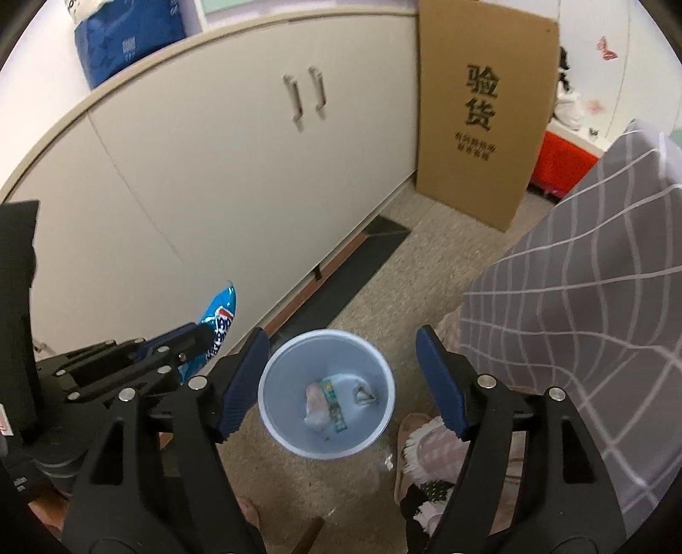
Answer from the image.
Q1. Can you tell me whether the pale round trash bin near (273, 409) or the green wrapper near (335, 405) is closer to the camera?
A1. the pale round trash bin

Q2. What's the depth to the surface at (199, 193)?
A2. 41.0 cm

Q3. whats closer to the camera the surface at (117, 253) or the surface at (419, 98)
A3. the surface at (117, 253)

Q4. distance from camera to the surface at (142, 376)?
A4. 7.4 cm

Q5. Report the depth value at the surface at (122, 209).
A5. 29.9 cm

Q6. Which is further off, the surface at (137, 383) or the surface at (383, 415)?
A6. the surface at (383, 415)

